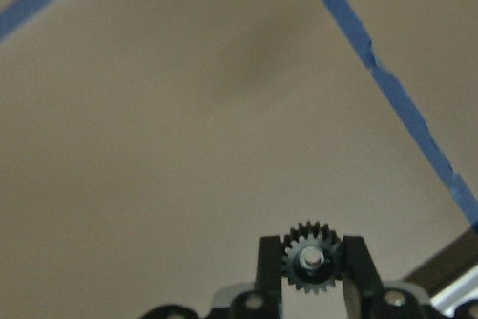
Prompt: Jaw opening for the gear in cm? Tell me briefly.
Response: To grasp the gear, the gripper must open about 1.8 cm.

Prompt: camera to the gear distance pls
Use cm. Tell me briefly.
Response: The depth of the gear is 14.1 cm.

